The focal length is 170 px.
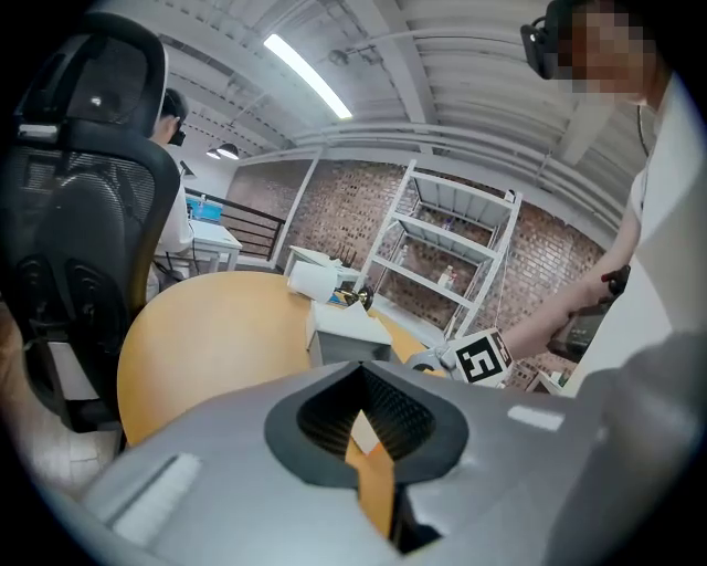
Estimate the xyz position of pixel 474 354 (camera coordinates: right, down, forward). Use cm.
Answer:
(17.4, 10.5, 20.0)

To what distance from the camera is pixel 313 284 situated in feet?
1.999

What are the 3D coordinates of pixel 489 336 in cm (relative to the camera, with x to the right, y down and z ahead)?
(19.6, 7.9, 19.6)

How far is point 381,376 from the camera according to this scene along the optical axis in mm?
86

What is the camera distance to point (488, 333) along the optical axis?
19.9 centimetres

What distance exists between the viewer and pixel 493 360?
0.578 feet

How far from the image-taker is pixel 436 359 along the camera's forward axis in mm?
244

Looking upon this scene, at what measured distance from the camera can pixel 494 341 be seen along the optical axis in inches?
7.47

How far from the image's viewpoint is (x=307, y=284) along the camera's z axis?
609mm

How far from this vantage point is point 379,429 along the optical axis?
8.6 centimetres

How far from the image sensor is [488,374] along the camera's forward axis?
6.73 inches
